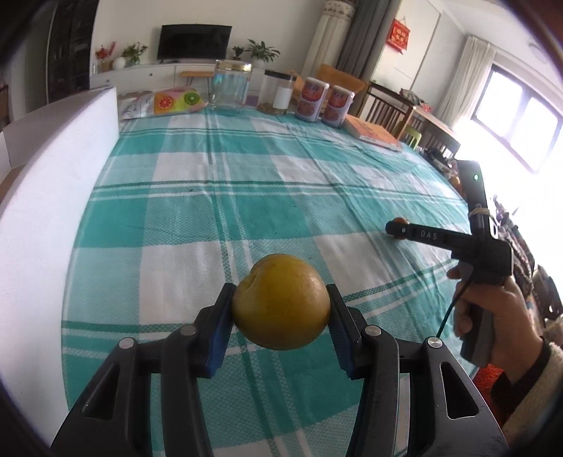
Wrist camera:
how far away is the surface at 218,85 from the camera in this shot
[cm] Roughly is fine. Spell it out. Forty centimetres
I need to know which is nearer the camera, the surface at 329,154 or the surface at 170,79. The surface at 329,154
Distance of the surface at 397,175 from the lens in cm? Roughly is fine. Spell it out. Forty-four centimetres
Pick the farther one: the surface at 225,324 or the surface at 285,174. The surface at 285,174
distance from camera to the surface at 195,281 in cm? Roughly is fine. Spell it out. Seventeen centimetres
